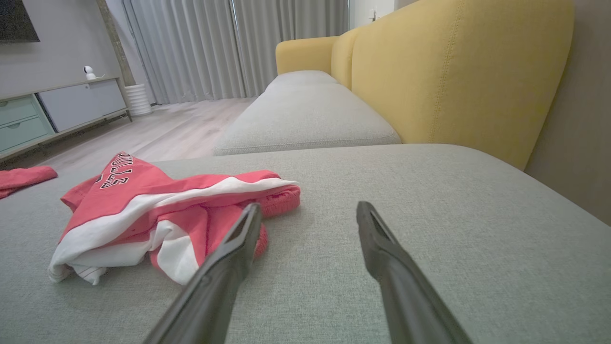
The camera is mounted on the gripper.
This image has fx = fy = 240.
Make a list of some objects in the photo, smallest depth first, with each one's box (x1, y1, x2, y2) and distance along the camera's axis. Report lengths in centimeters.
red and white jersey: [48, 152, 300, 285], 20.1 cm
yellow and grey sofa: [215, 0, 573, 170], 49.6 cm
white ribbed pot: [125, 84, 152, 117], 293.5 cm
grey curtain: [124, 0, 348, 104], 336.6 cm

